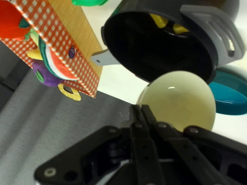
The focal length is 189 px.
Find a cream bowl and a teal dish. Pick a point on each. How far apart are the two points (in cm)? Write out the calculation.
Cream bowl: at (182, 100), depth: about 18.4 cm
Teal dish: at (234, 100), depth: about 31.7 cm
Difference across the image: about 14.3 cm
Depth difference = 31.7 - 18.4 = 13.3 cm
Straight-line distance = sqrt(difference across the image^2 + depth difference^2) = sqrt(14.3^2 + 13.3^2) = 19.5 cm
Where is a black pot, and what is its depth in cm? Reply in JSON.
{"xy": [144, 51], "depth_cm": 24.3}
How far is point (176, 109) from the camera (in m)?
0.186
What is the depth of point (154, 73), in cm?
23.6
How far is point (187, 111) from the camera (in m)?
0.184
